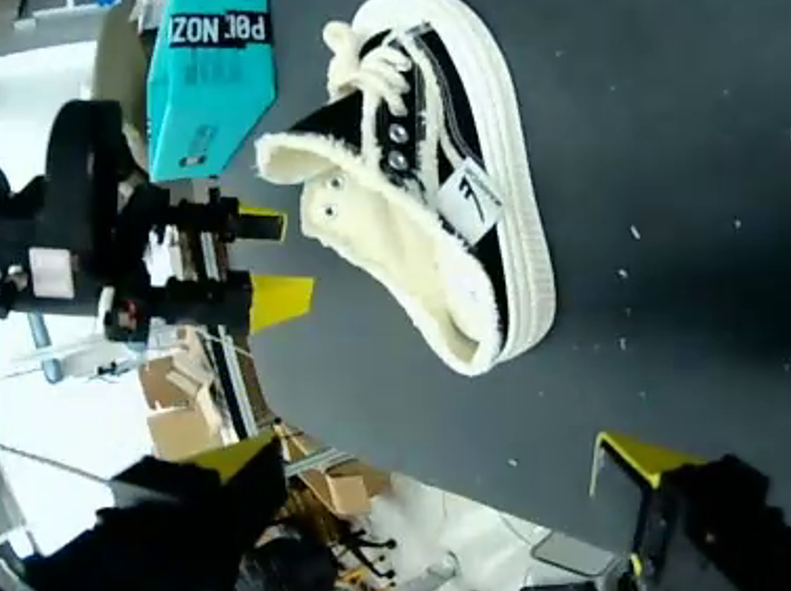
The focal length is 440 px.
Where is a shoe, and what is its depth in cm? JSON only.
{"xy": [412, 172], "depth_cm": 21.1}
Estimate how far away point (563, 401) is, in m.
0.260
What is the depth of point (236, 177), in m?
0.707
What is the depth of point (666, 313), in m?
0.200
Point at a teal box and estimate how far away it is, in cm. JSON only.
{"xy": [210, 72], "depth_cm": 45.9}
